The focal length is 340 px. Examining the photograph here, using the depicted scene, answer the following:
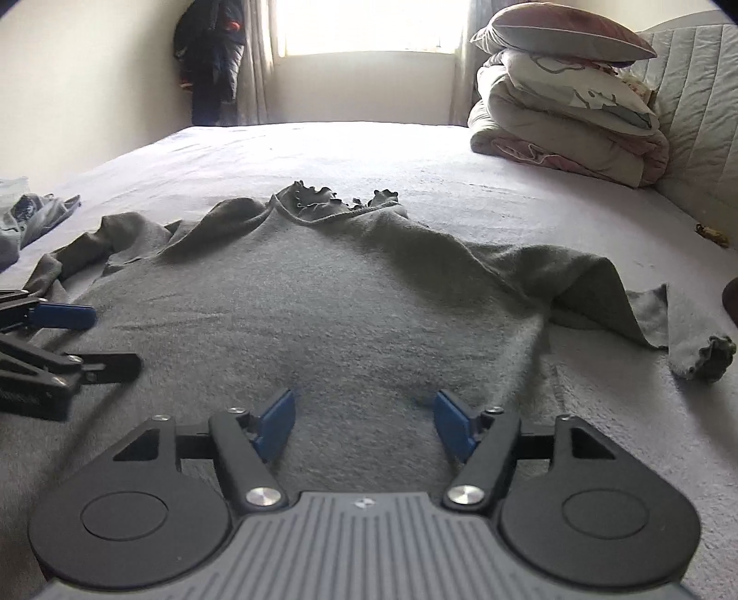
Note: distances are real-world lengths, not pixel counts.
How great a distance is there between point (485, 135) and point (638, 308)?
0.684m

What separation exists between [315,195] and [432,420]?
30.3 cm

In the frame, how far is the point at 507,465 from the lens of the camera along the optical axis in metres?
0.067

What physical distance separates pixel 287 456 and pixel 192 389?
0.067m

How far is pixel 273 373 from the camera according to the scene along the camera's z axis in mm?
172

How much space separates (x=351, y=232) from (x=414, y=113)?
228.9cm

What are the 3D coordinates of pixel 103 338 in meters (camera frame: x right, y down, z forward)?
(-0.185, 0.017, 0.192)

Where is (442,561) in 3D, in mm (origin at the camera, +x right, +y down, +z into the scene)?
(12, 37, 41)

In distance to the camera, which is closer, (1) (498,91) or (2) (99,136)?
(1) (498,91)

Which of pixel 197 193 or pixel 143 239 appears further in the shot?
pixel 197 193

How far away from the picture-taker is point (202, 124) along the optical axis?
2.045m

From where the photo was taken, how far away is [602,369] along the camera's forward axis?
0.558 ft

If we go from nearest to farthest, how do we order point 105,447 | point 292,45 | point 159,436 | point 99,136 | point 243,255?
1. point 159,436
2. point 105,447
3. point 243,255
4. point 99,136
5. point 292,45

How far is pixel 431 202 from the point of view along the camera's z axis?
40.4 cm

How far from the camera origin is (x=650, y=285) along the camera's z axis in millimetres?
249

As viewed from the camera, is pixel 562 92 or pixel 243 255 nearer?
pixel 243 255

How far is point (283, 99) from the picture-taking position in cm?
221.3

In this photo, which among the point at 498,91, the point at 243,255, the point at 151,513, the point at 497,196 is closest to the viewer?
the point at 151,513

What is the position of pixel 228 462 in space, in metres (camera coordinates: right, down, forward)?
(-0.030, 0.033, 0.066)

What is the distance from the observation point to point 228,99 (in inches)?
76.31

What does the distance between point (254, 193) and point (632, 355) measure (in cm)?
48.2

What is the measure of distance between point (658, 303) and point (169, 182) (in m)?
0.780

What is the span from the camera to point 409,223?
260 mm
